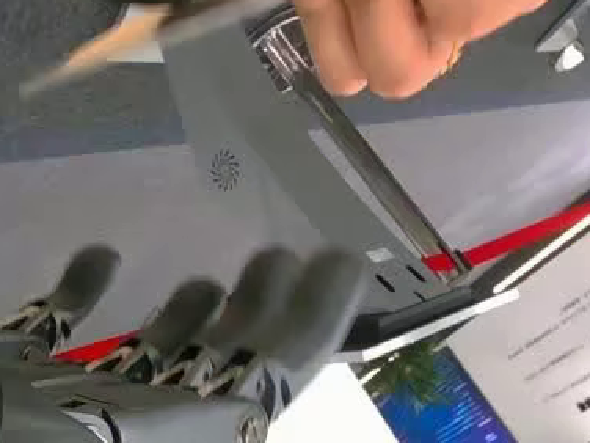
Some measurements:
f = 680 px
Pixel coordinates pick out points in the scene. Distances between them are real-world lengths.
* **d(point (540, 22), point (394, 289)):** 2.2m
* **range to point (333, 225):** 1.4m
* **distance camera to point (267, 178):** 1.4m
* **point (393, 292) camera distance:** 1.3m
